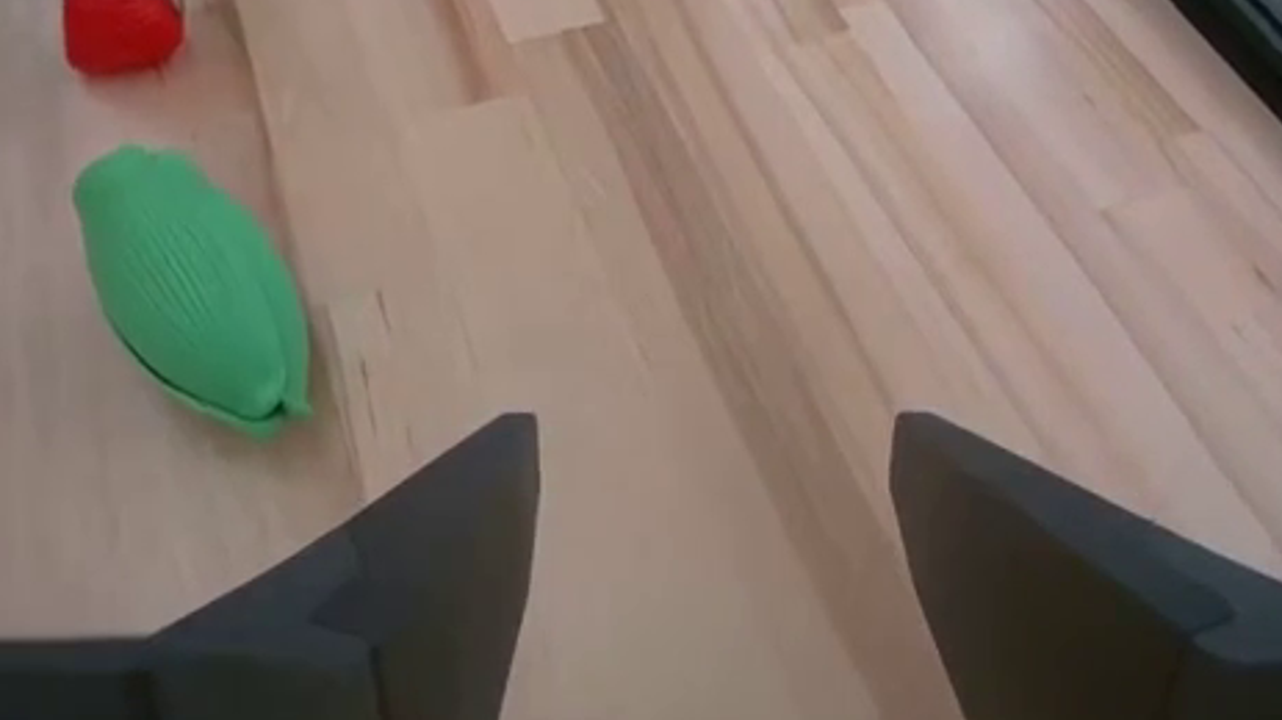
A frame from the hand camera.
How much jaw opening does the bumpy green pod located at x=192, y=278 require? 4.6 cm.
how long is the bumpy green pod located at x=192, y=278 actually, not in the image 9.3 cm.
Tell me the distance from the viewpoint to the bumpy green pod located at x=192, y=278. 23.9 cm.
